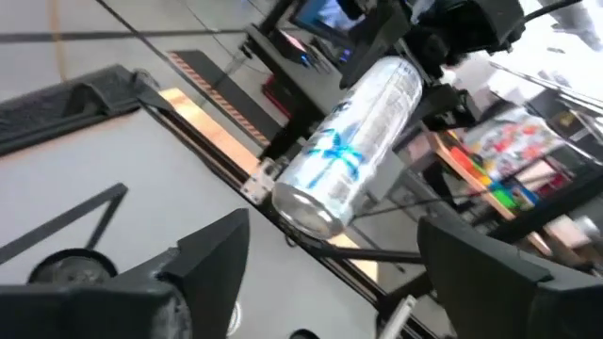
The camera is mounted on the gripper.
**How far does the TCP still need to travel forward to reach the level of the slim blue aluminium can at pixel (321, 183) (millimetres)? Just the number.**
67

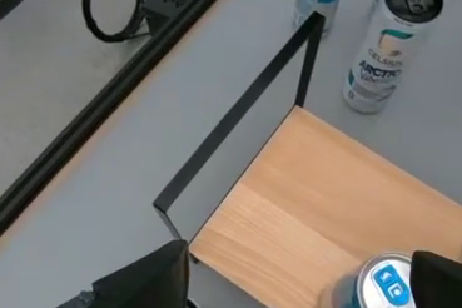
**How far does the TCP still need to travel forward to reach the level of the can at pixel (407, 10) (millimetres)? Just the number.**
299

